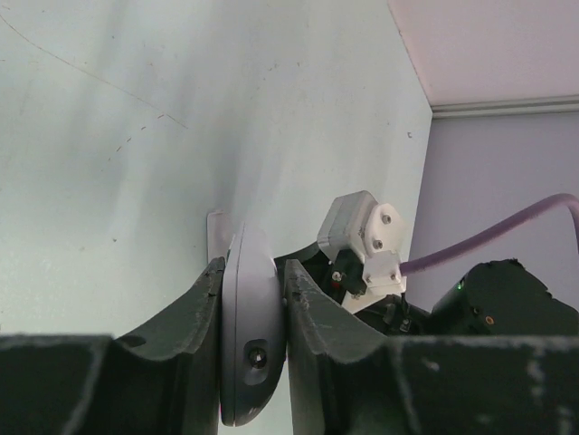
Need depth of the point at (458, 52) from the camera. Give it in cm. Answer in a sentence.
The depth is 79.7 cm.
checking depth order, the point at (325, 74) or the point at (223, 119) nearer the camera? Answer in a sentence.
The point at (223, 119) is nearer.
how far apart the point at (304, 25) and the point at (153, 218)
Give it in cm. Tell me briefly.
Approximately 30.3 cm.
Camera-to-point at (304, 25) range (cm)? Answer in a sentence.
The point at (304, 25) sits about 45.6 cm away.
